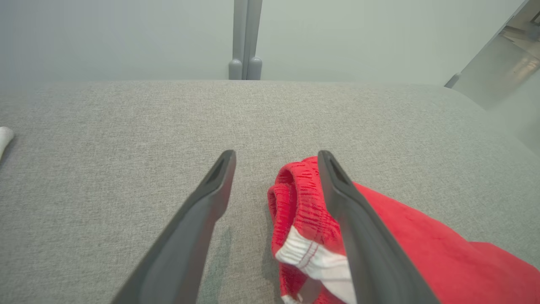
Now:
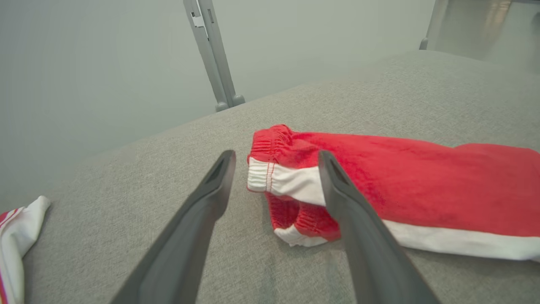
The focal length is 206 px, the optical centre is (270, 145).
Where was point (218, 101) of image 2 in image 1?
[234, 57]
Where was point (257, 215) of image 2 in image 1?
[258, 249]
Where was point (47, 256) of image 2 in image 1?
[0, 212]
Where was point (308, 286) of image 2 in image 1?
out of view
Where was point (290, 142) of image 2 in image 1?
hidden
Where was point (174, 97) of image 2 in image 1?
[188, 36]
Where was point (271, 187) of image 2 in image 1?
[302, 265]
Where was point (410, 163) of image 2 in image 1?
[439, 258]
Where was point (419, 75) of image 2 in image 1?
[455, 128]
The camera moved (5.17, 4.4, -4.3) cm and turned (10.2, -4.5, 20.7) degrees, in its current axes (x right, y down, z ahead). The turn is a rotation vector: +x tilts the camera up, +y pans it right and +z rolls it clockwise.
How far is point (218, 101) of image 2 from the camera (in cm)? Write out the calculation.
Match in image 1: (234, 57)
Lens distortion: small
With the camera's turn undone = (234, 57) rotated by (-10.2, 4.5, -20.7) degrees = (231, 112)
Shift in x = 231 − 218 = 13 px
Pixels from centre = 231 − 270 = -39 px
Depth = (focal length × move right − pixels from centre × move ahead) / shift = (206 × 5.17 − (-39) × (-4.3)) / 13 = (1065.02 − 167.7) / 13 = 897.32 / 13 = 69.0 cm
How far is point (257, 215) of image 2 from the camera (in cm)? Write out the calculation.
Match in image 1: (258, 249)
Lens distortion: small
With the camera's turn undone = (258, 249) rotated by (-10.2, 4.5, -20.7) degrees = (323, 294)
Shift in y = 294 − 215 = 79 px
Pixels from centre = 294 − 145 = 149 px
Depth = (focal length × move down − pixels from centre × move ahead) / shift = (206 × 4.4 − 149 × (-4.3)) / 79 = (906.4 − (-640.7)) / 79 = 1547.1 / 79 = 19.6 cm
